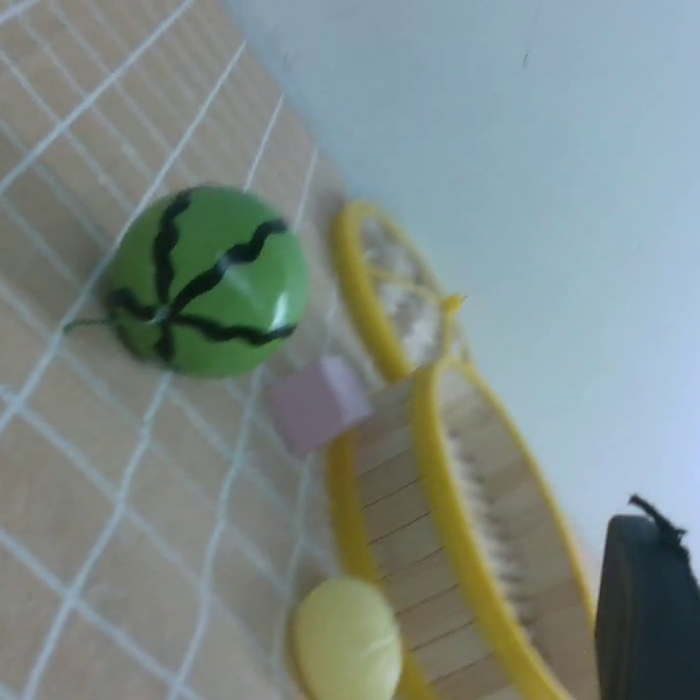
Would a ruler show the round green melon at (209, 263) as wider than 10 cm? no
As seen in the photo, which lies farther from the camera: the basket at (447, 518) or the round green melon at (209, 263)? The basket, I'd say.
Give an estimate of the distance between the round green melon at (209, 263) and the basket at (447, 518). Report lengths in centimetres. Estimated: 17.4 cm.
